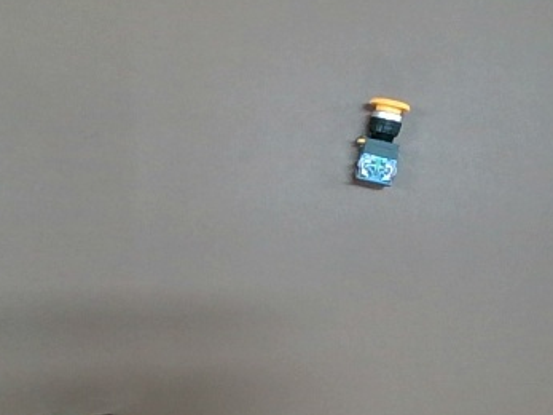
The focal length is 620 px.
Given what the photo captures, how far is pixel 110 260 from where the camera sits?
598mm

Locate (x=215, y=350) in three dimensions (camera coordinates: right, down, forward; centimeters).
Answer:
(-6.0, 14.1, 59.8)

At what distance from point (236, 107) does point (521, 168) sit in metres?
0.280

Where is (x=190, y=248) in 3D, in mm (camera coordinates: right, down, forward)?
(-84, 40, 598)

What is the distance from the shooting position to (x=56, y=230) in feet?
1.961

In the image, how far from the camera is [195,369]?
0.598 meters

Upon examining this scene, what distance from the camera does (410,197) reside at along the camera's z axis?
598 mm

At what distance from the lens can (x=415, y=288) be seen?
0.598 m

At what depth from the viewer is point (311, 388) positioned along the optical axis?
59.8 cm

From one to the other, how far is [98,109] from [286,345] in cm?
29.1

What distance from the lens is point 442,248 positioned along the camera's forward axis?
59.9 centimetres

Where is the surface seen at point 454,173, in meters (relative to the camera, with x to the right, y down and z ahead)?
(0.171, -0.032, 0.598)

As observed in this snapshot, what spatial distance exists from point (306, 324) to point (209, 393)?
118mm

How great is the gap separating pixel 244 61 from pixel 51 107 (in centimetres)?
19.0

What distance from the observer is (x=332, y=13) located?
598 millimetres

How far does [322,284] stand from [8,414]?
339 millimetres

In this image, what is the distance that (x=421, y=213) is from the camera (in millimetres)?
598

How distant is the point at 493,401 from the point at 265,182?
31.3cm
